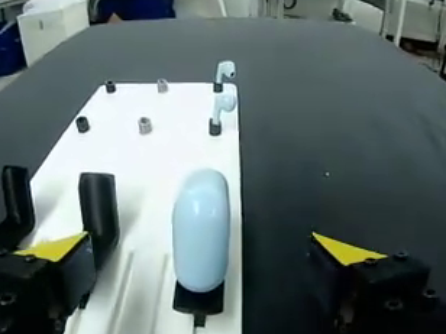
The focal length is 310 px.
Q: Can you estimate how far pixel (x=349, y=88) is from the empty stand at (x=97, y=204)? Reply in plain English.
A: The 3D distance between the empty stand at (x=97, y=204) and pixel (x=349, y=88) comes to 0.318 metres.
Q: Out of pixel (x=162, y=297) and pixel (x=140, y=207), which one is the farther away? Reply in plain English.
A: Seen from the camera, of pixel (x=162, y=297) and pixel (x=140, y=207) the further one is pixel (x=140, y=207).
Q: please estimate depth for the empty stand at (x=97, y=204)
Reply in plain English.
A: The empty stand at (x=97, y=204) appears at a camera distance of 0.153 metres.
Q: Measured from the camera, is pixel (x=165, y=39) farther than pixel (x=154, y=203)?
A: yep
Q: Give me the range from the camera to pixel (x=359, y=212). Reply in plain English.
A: In this image, the depth of pixel (x=359, y=212) is roughly 0.198 metres.
